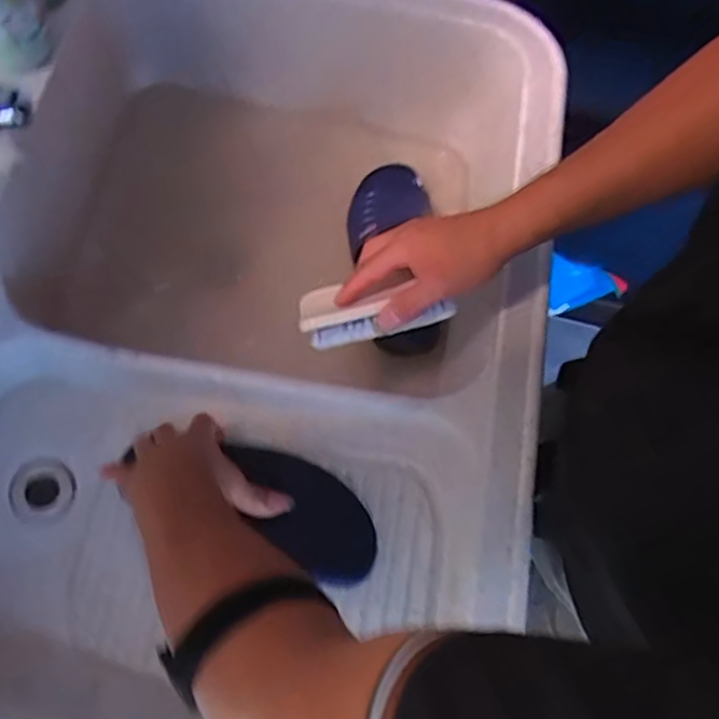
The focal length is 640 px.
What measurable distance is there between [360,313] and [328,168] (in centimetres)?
37.9

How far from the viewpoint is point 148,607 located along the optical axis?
0.536m

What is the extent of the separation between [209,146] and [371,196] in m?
0.211

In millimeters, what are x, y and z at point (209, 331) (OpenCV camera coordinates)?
(-215, -36, 885)

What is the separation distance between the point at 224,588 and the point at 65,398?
411mm

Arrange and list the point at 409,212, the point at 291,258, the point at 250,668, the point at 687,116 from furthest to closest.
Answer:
the point at 291,258 → the point at 409,212 → the point at 687,116 → the point at 250,668

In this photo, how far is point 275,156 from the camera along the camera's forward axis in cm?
84.6

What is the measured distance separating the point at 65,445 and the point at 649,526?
521 millimetres

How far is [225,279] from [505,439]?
46.9cm

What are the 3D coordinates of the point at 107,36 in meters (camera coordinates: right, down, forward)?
(-0.293, -0.366, 0.740)

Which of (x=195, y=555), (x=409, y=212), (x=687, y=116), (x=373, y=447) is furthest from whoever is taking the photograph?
(x=409, y=212)

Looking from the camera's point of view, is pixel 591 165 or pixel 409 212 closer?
pixel 591 165

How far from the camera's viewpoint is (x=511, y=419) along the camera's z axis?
576 millimetres

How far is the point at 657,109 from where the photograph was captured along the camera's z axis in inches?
19.68

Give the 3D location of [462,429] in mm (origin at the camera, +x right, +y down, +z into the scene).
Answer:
(88, 65, 582)

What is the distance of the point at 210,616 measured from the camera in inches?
11.24

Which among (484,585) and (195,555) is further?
(484,585)

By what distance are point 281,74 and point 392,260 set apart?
1.341 ft

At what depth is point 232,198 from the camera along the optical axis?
83.8cm

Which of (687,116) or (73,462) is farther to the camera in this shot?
(73,462)

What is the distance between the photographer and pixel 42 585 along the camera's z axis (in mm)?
563

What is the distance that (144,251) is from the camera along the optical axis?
2.625 feet

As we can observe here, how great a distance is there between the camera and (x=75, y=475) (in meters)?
0.614
